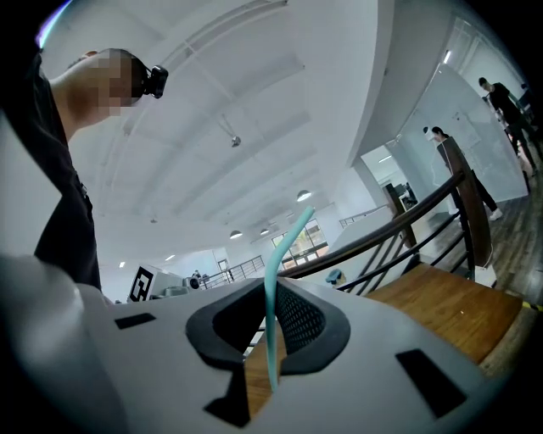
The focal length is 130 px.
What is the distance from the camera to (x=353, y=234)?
2.001 metres

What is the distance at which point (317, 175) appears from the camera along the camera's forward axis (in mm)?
5781

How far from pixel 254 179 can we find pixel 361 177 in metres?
3.426

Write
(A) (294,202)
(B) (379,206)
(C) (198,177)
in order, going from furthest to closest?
(A) (294,202)
(C) (198,177)
(B) (379,206)

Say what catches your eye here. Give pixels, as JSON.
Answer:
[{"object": "teal straw", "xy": [271, 273]}]

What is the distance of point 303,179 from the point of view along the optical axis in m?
5.666

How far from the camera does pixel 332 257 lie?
714 millimetres

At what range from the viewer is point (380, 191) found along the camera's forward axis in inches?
102.05

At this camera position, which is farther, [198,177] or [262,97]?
[198,177]

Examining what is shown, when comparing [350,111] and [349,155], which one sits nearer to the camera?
[350,111]

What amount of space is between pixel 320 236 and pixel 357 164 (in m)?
5.387

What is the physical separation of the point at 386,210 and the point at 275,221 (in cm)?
621.7

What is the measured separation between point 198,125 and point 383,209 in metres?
3.780

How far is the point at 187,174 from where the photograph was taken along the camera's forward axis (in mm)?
3032

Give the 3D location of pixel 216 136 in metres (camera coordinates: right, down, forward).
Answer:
(-1.149, -1.736, 2.440)

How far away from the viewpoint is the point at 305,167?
16.347ft

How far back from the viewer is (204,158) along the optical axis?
285.9 cm

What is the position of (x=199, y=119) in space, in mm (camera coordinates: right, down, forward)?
(-1299, -1816, 1888)
